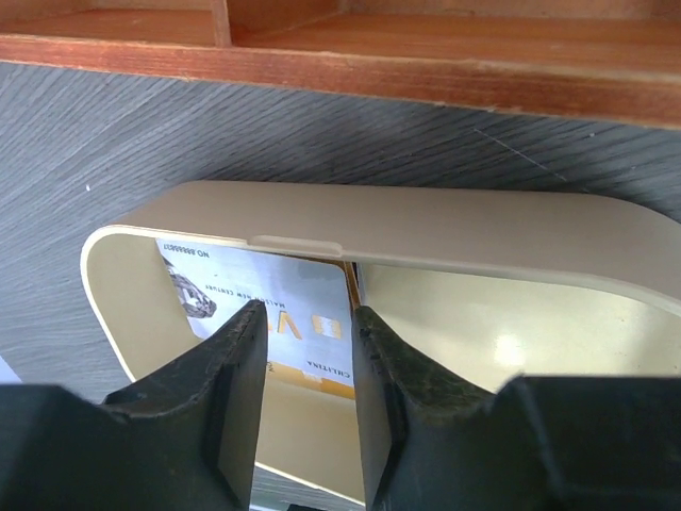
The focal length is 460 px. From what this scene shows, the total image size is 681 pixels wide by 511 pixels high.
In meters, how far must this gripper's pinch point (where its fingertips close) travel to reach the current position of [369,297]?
0.022

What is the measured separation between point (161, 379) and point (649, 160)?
11.4 cm

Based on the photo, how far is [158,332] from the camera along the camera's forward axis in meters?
0.170

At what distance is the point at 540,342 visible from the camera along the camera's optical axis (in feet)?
0.462

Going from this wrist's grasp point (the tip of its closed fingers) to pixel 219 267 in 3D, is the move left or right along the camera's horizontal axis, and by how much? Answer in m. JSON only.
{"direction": "left", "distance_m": 0.032}

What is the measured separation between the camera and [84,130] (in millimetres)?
181

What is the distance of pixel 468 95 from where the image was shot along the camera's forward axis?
0.068 m

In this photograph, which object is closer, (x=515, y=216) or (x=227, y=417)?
(x=227, y=417)

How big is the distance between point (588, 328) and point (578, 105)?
8.8 cm

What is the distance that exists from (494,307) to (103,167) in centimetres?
16.2

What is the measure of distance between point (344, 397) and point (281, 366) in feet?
0.095

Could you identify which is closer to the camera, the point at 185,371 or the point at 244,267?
the point at 185,371

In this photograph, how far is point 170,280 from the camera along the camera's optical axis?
173 mm

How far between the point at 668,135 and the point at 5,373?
0.505 metres

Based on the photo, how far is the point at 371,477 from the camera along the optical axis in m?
0.092

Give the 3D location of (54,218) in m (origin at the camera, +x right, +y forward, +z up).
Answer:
(-0.146, 0.226, 0.019)

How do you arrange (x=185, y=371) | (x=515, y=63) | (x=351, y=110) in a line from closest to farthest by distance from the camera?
(x=515, y=63)
(x=185, y=371)
(x=351, y=110)

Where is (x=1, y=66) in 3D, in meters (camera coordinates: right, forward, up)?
(-0.141, 0.182, 0.078)

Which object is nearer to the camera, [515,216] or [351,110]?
[515,216]

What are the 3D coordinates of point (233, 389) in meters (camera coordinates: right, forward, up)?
(-0.020, 0.086, -0.025)

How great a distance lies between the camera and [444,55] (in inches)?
2.69

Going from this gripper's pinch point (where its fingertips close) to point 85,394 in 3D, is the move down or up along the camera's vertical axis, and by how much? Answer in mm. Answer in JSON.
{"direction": "down", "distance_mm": 87}

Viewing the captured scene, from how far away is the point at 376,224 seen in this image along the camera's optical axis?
10.5 centimetres

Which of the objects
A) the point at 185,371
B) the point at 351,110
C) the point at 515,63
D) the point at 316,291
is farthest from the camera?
the point at 316,291

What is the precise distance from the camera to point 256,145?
149 mm

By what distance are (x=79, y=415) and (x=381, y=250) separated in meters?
0.065

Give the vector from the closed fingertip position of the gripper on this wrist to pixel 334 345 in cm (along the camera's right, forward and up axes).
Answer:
(0.9, 1.7, -1.4)
